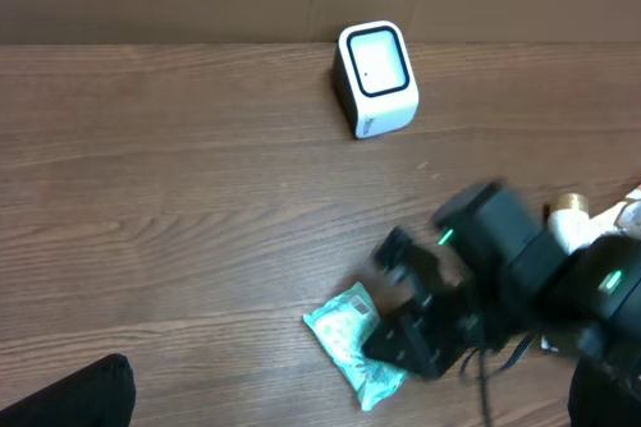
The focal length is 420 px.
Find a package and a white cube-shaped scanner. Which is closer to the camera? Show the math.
Package: at (344, 320), depth ≈ 47.8 cm
White cube-shaped scanner: at (375, 85), depth ≈ 52.8 cm
Compare the depths: 47.8 < 52.8
Answer: package
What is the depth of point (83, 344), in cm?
44.4
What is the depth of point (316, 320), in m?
0.48
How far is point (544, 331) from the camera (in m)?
0.27
